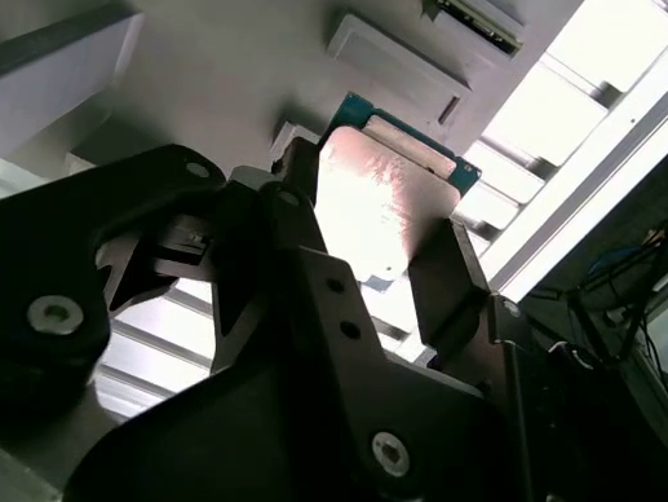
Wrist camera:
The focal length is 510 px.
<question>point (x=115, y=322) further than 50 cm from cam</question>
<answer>no</answer>
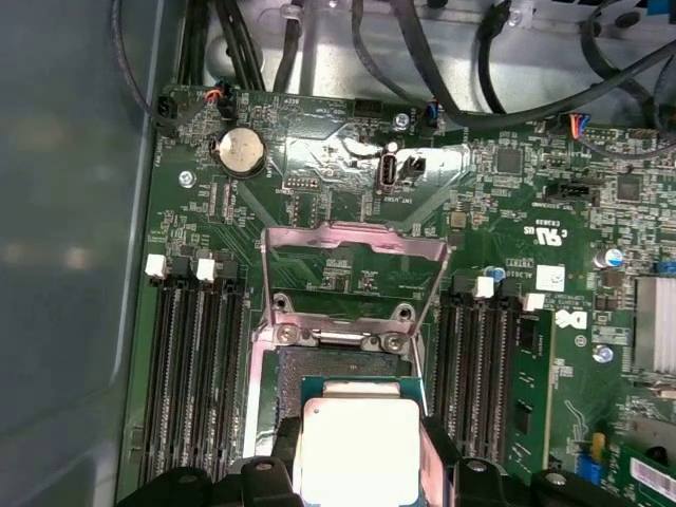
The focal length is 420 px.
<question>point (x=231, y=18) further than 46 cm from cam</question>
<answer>no</answer>
